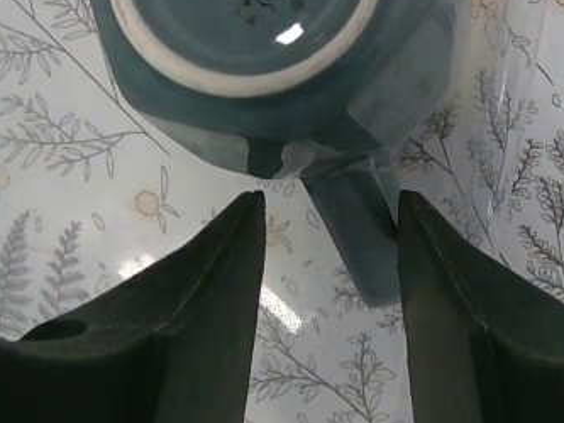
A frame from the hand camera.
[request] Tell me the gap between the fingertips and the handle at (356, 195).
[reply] 1.3 centimeters
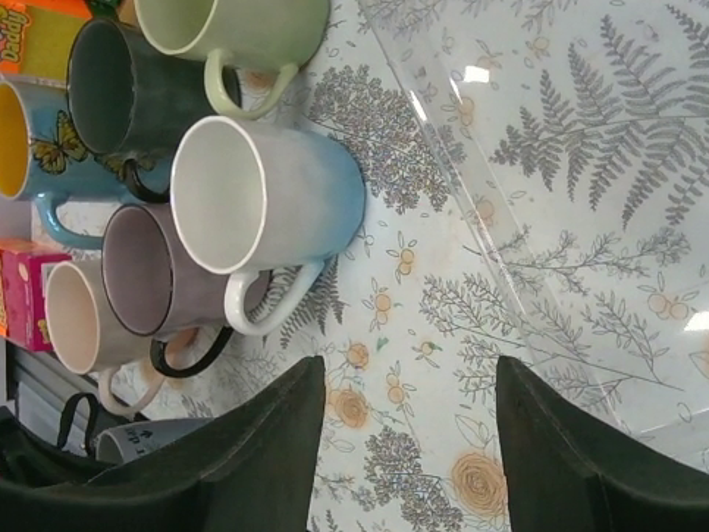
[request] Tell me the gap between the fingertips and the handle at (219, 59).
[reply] 26.2 centimeters
